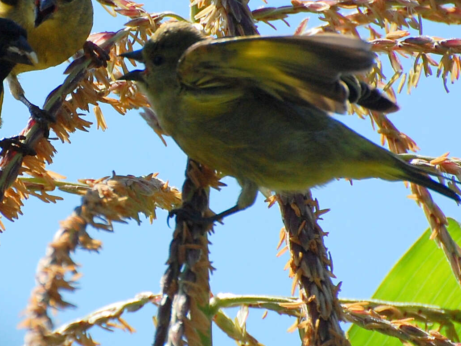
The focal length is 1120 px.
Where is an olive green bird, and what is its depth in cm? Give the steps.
Location: (267, 110)
Opposite edges: (126, 56), (458, 197)
Size in the image = √((458 - 126)² + (197 - 56)²) = 361 px
Physical size ≈ 10.8 cm
Depth = focal length × physical size / size in the image = 1120 × 10.8 / 361 = 33.5 cm
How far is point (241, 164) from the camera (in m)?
0.33
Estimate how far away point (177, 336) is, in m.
0.22
